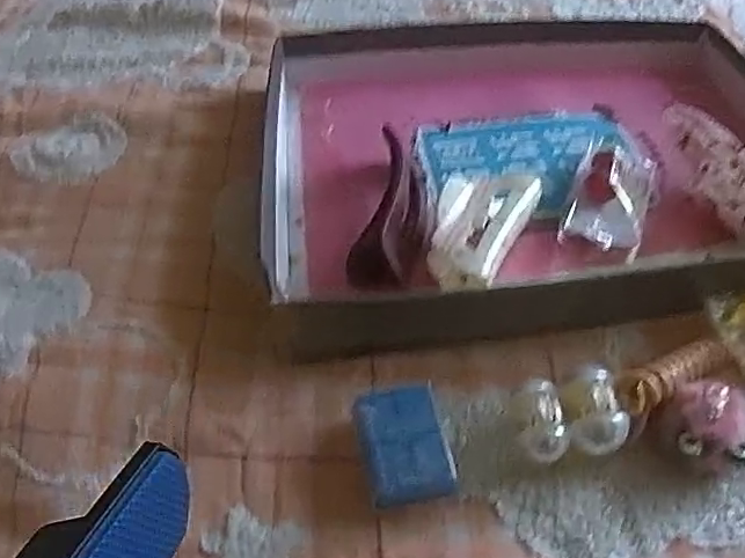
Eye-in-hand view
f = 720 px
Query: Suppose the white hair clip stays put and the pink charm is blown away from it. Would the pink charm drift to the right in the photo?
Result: yes
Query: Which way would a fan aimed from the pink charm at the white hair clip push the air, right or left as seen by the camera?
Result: left
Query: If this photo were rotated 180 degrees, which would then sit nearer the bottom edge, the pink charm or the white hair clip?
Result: the white hair clip
